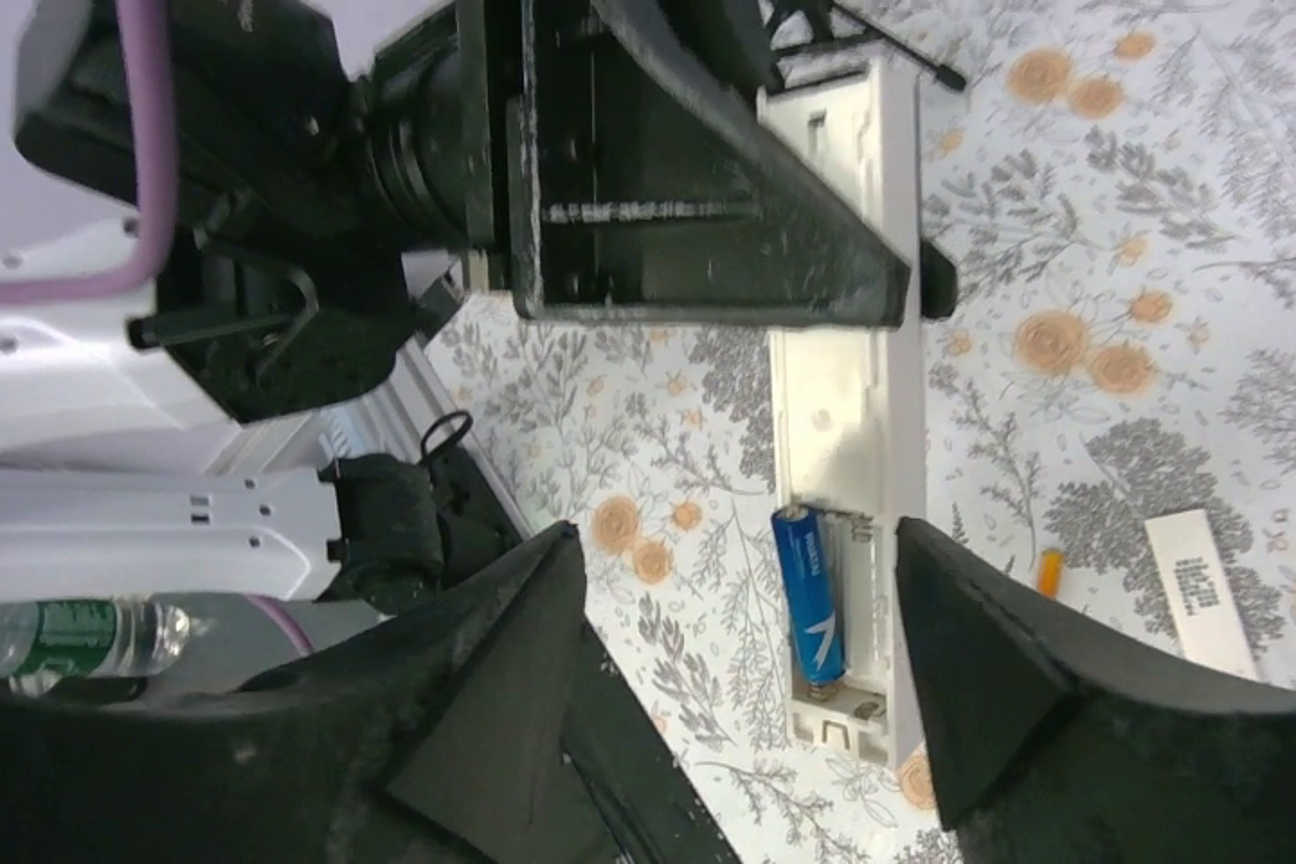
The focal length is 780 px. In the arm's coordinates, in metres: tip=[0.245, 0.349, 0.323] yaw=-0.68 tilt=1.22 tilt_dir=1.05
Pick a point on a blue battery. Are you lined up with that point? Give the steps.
Blue battery: at (796, 521)
Where the gripper would land if lowered vertically: (790, 556)
Offset right in the image ≈ 0.003 m
Offset up in the image ≈ 0.008 m
Image right, in the arm's axes = (cos(yaw), sin(yaw)) = (cos(-0.68), sin(-0.68)) = (0.778, -0.629)
Image up, in the arm's axes = (-sin(yaw), cos(yaw)) = (0.629, 0.778)
Move = offset right · image right + offset up · image up = 0.003 · (0.778, -0.629) + 0.008 · (0.629, 0.778) = (0.007, 0.004) m
Target = tip + move = (0.245, 0.349) + (0.007, 0.004) = (0.252, 0.353) m
Distance to move = √(0.007² + 0.004²) = 0.008 m
Lined up (within 0.02 m)? 0.008 < 0.02, so yes
